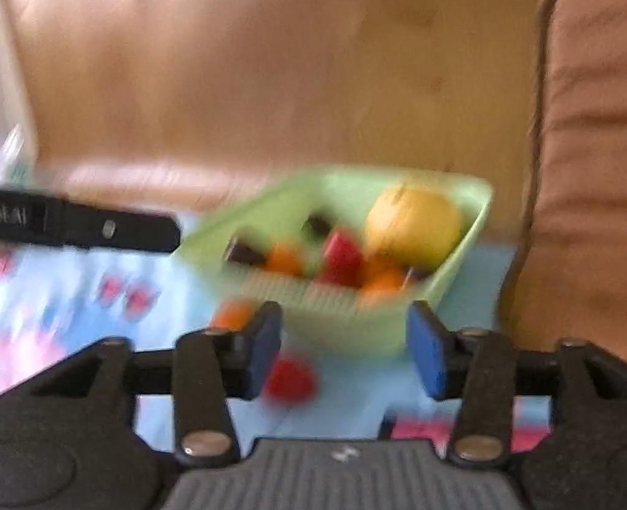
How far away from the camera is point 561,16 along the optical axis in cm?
25.1

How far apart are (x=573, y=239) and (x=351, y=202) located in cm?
17.8

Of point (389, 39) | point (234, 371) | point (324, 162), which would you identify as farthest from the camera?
point (324, 162)

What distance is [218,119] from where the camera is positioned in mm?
454

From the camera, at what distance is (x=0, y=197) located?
0.13 m

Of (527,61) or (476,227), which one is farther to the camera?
(527,61)

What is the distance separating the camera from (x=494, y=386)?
7.3 cm

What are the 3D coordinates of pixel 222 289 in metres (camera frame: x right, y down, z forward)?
(-0.052, 0.020, 0.259)

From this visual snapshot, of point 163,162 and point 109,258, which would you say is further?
point 163,162

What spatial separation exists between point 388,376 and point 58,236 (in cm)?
16.7

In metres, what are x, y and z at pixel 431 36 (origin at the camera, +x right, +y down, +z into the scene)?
(0.088, -0.164, 0.311)

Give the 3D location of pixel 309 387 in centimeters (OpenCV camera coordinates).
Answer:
(-0.2, 6.4, 21.8)

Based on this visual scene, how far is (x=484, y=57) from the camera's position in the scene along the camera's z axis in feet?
0.99

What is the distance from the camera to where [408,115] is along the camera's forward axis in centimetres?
36.1

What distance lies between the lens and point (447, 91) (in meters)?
0.33

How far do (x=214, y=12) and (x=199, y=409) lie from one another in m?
0.40

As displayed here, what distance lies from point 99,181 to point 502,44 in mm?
526

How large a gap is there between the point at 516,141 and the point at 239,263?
228mm

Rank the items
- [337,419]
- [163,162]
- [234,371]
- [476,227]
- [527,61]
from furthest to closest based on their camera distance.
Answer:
1. [163,162]
2. [527,61]
3. [476,227]
4. [337,419]
5. [234,371]

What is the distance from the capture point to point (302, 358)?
250mm

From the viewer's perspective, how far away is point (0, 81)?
652mm

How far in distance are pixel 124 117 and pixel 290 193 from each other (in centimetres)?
29.1

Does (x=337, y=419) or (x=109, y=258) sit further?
(x=109, y=258)
